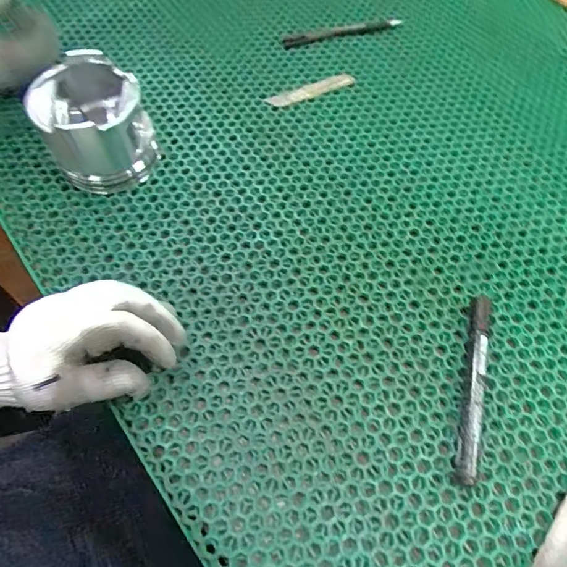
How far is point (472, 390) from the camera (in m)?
0.31
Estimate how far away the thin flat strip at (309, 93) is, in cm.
48.4
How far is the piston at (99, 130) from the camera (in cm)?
39.4
